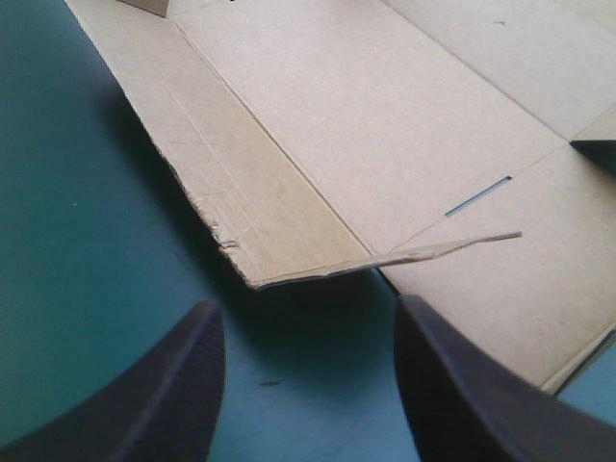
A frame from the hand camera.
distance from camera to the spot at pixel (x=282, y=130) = 338 mm
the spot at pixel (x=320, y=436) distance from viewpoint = 225 mm
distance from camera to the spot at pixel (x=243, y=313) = 258 mm
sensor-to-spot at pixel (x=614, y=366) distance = 252 mm
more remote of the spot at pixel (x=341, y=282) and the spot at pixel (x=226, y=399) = The spot at pixel (x=341, y=282)
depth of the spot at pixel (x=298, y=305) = 263 mm
